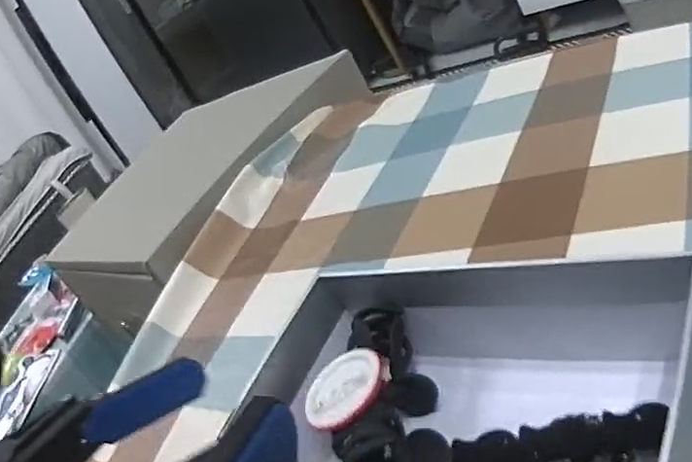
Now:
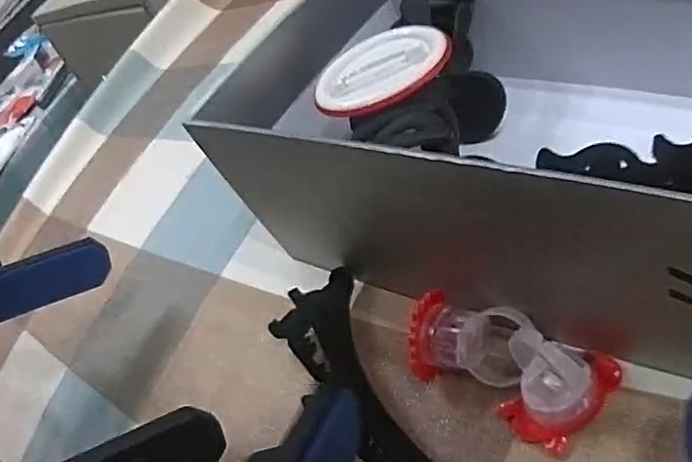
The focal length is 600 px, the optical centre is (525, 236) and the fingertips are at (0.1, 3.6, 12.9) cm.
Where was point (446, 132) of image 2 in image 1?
[393, 436]
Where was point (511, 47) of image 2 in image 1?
[438, 339]
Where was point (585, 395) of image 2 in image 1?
out of view
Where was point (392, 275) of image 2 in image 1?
out of view
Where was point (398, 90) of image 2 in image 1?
[356, 409]
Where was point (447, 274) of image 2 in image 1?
out of view
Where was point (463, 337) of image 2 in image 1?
out of view
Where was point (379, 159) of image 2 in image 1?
out of view
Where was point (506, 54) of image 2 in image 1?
[436, 344]
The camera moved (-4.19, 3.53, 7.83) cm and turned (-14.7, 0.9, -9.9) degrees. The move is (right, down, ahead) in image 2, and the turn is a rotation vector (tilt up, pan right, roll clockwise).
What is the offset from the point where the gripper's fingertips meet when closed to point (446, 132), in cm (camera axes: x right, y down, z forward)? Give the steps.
Same point in image 1: (393, 436)
Lens distortion: too large to triangulate
Depth ≈ 14.8 cm
Right of the camera = (x - centre x) * depth / focal length = (446 - 525) * 14.8 / 600 = -1.9 cm
Down from the camera = (y - centre y) * depth / focal length = (132 - 236) * 14.8 / 600 = -2.6 cm
From the fingertips = (right, down, depth) - fingertips = (-1.9, -2.6, 14.8) - (0.1, 3.6, 12.9) = (-2.0, -6.2, 1.9) cm
Between the fingers? no
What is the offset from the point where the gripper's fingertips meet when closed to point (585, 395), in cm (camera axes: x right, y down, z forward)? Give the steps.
Same point in image 1: out of view, so can't triangulate
Depth ≈ 13.0 cm
Right of the camera = (x - centre x) * depth / focal length = (585 - 525) * 13.0 / 600 = 1.3 cm
Down from the camera = (y - centre y) * depth / focal length = (395 - 236) * 13.0 / 600 = 3.4 cm
From the fingertips = (right, down, depth) - fingertips = (1.3, 3.4, 13.0) - (0.1, 3.6, 12.9) = (1.2, -0.2, 0.1) cm
Between the fingers? yes
